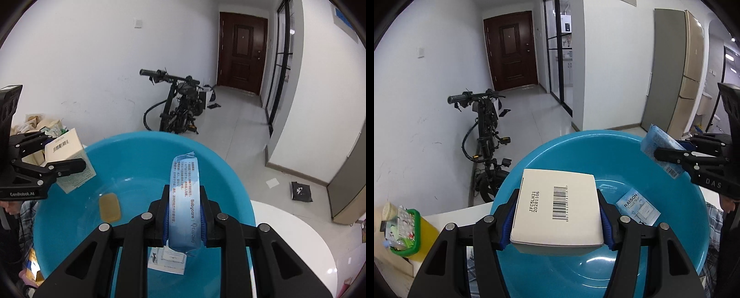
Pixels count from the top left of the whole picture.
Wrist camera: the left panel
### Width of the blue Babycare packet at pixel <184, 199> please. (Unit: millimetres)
22

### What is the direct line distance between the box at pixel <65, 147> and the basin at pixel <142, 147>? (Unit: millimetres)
161

